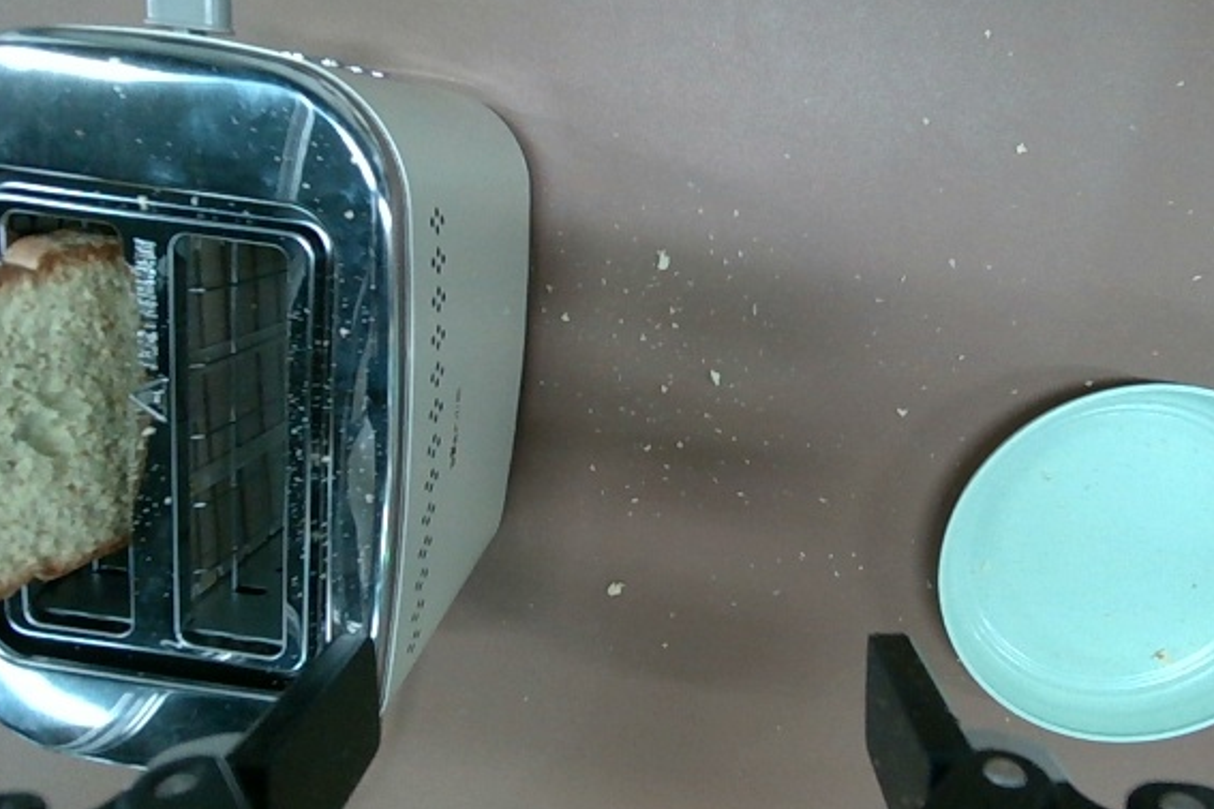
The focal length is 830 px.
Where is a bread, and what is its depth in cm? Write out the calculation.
Pixel: (63, 424)
Endpoints: (65, 232), (65, 572)
Apparent size = 572 − 232 = 340 px
Real size ≈ 10.9 cm
Distance = focal length × real size / apparent size = 830 × 10.9 / 340 = 26.6 cm
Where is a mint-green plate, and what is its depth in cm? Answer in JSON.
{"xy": [1144, 553], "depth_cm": 43.6}
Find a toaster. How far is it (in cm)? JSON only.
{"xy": [315, 217], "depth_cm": 23.8}
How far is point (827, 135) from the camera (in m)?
0.40
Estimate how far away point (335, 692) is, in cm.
13.2
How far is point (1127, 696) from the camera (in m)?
0.45
